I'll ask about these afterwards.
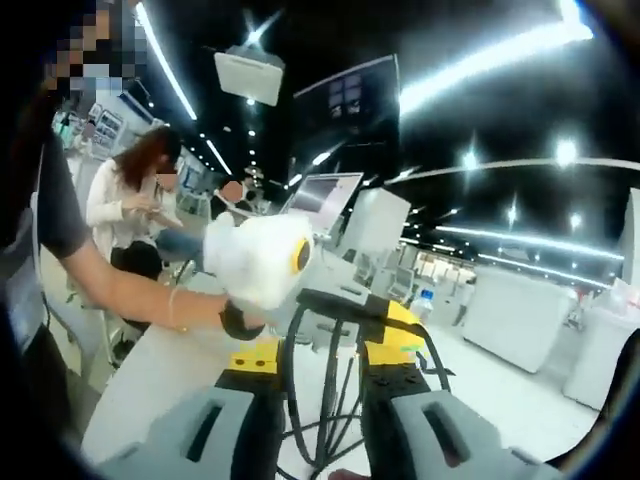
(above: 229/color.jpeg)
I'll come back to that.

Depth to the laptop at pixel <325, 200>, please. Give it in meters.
0.747 meters.
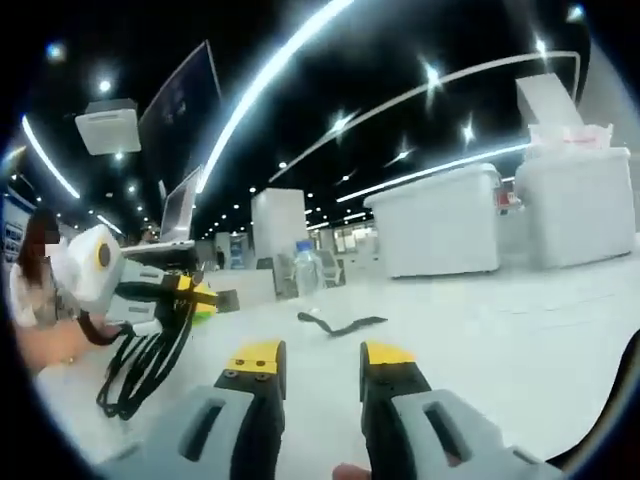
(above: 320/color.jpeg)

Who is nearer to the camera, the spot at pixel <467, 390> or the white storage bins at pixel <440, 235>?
The spot at pixel <467, 390>.
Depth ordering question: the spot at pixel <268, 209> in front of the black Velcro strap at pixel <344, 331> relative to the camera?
No.
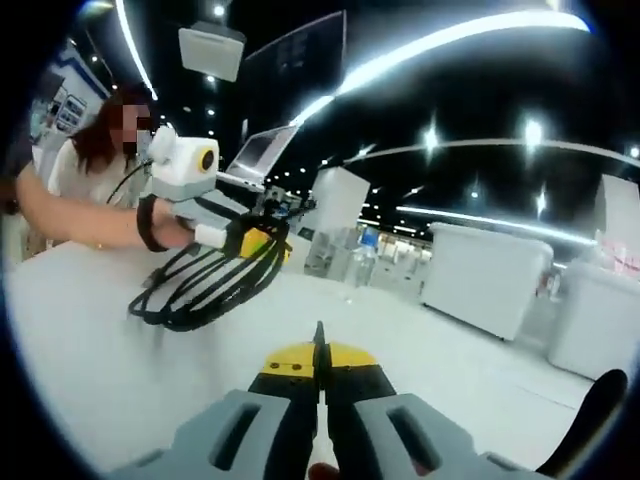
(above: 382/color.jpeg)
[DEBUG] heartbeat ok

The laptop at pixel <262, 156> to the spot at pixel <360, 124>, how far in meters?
3.230 meters.
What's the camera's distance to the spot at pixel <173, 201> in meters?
0.175 meters.
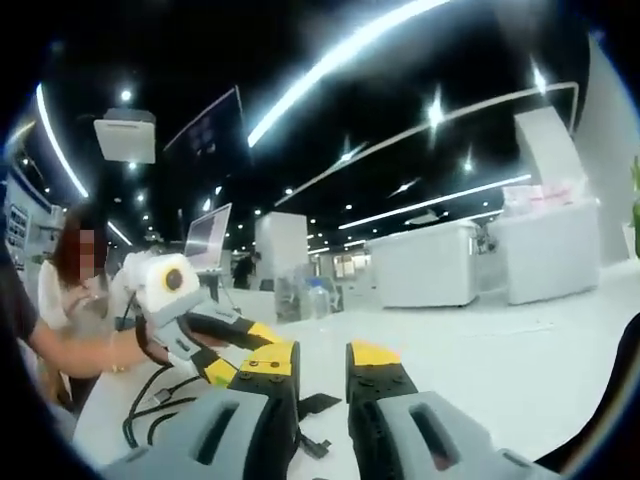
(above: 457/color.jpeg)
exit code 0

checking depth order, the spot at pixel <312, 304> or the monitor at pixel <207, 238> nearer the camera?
The spot at pixel <312, 304>.
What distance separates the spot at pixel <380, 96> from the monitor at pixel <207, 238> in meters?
2.579 meters.
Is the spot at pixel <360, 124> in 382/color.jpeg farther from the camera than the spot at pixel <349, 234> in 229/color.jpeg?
No.
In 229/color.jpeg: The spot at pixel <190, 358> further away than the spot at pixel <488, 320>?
No.
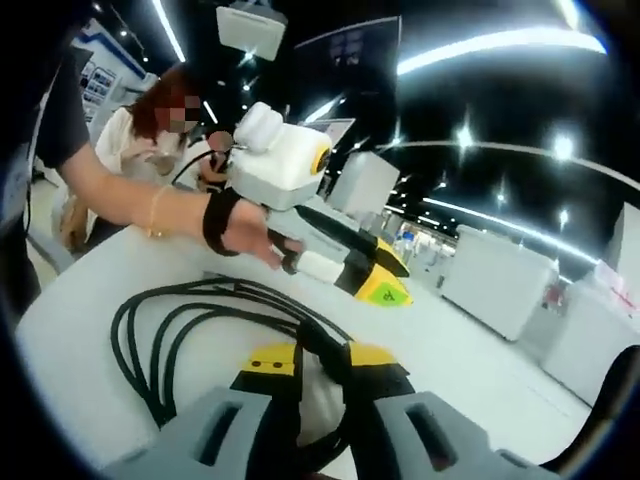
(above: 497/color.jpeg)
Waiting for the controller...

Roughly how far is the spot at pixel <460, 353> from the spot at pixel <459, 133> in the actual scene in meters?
3.525 meters.
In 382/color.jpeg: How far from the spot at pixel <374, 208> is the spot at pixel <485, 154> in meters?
3.023 meters.
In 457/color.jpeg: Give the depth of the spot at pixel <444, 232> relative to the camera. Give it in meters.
0.596 meters.
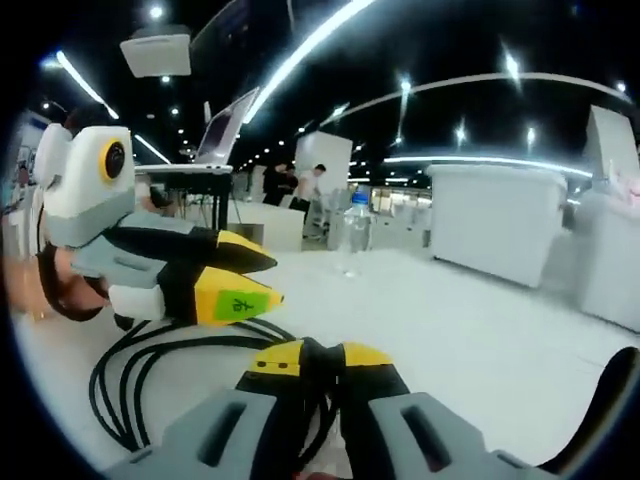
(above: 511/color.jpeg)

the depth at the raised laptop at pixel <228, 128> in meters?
0.495 meters.
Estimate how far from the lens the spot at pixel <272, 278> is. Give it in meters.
0.309 meters.
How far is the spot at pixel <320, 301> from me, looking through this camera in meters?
0.256 meters.
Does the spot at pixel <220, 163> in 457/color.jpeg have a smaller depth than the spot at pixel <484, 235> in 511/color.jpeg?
No.
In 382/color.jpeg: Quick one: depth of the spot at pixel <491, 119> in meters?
1.779 meters.
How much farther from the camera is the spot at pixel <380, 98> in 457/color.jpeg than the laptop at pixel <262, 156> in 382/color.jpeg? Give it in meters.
1.573 meters.
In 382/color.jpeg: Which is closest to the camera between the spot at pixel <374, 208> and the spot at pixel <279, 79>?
The spot at pixel <279, 79>.
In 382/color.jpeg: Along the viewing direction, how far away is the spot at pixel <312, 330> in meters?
0.243 meters.
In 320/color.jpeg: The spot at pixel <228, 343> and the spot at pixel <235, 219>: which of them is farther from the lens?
The spot at pixel <235, 219>.
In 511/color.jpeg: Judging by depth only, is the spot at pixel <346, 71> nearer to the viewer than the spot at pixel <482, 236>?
No.
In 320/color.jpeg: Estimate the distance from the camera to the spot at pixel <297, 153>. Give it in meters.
3.827 meters.
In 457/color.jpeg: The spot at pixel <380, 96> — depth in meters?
2.175 meters.
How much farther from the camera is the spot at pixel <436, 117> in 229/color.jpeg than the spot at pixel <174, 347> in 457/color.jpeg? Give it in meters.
2.122 meters.
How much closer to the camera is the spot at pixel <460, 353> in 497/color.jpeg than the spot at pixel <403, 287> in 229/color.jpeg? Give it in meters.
2.932 meters.
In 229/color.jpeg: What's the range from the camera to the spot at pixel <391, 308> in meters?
0.177 meters.
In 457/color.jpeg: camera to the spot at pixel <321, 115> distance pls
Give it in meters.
2.558 meters.
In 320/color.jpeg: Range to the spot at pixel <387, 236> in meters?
0.647 meters.
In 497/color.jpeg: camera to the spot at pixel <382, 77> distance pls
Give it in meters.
0.528 meters.
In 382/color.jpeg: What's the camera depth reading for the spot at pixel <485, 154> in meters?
2.518 meters.
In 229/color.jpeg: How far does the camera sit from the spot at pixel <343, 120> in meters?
0.716 meters.
